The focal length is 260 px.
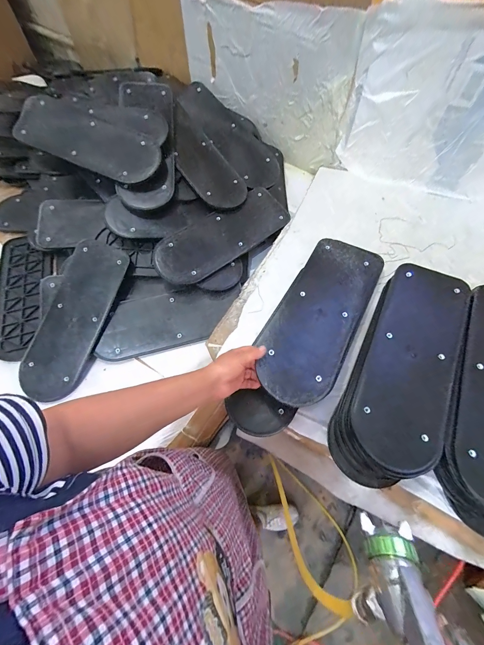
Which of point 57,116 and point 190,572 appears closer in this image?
point 190,572

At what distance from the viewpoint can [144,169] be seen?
68.8cm

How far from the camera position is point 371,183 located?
773 millimetres

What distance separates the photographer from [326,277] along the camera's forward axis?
1.936ft

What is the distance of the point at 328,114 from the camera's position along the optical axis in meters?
0.757

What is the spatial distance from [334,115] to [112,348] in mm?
911

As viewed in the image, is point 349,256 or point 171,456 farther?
point 349,256

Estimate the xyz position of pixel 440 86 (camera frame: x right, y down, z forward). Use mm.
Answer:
(468, -556, 581)

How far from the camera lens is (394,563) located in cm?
16.3

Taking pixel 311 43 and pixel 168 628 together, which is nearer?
pixel 168 628

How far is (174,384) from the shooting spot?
410 millimetres

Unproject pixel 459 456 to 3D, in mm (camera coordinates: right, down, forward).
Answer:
(360, 220, 431)

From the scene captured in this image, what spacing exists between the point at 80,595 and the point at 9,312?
80.8 cm

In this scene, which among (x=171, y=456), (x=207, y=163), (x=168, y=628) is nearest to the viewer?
(x=168, y=628)

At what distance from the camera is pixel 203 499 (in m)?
0.422

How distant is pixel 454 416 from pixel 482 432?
0.043 m

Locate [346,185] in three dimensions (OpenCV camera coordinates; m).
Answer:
(0.315, -0.416, 0.765)

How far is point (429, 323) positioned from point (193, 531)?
54.0 centimetres

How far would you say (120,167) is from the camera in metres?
0.677

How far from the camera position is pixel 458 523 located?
1.483 feet

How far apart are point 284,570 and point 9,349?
118.7cm

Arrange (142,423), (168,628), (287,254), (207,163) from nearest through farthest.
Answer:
1. (168,628)
2. (142,423)
3. (287,254)
4. (207,163)

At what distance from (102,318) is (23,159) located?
0.632 metres
